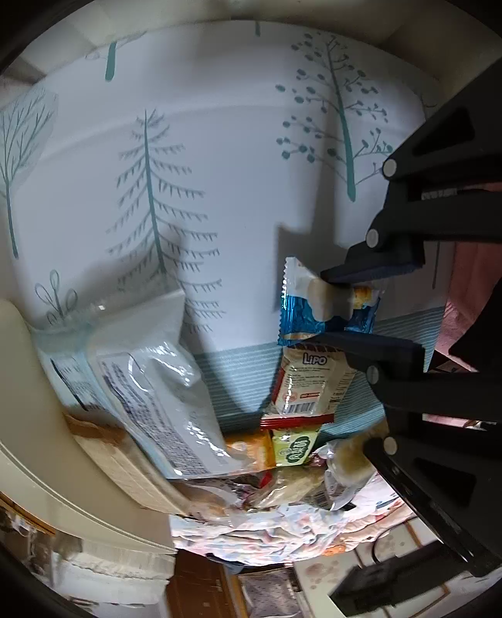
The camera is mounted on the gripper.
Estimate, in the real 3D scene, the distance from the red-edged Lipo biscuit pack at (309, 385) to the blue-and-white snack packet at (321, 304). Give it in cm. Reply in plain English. As the crow flies, the red-edged Lipo biscuit pack at (309, 385) to the blue-and-white snack packet at (321, 304) is 6.7 cm.
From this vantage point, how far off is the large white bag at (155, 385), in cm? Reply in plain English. The distance from the camera to the large white bag at (155, 385) is 9.8 cm.
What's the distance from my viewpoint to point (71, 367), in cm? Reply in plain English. The camera sees point (71, 367) at a depth of 9.3 cm.
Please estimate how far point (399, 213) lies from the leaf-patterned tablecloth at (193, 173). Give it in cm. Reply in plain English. The 3D distance between point (399, 213) and the leaf-patterned tablecloth at (193, 173) comes to 9.4 cm.
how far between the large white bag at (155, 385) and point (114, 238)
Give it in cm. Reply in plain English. As the crow flies, the large white bag at (155, 385) to point (114, 238) is 7.7 cm.
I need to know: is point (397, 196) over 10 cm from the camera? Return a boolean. False
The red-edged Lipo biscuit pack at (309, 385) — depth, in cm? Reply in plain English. The red-edged Lipo biscuit pack at (309, 385) sits 15.4 cm from the camera.
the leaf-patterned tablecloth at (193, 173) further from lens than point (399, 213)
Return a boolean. True
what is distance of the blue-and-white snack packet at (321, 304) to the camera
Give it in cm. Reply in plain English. Seen from the camera, the blue-and-white snack packet at (321, 304) lies at a depth of 11.5 cm.
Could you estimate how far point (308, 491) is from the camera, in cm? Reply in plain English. As far as I can tell, point (308, 491) is 21.6 cm from the camera.
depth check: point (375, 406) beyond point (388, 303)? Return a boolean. True
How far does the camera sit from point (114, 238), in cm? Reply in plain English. Point (114, 238) appears at a camera distance of 10.2 cm.
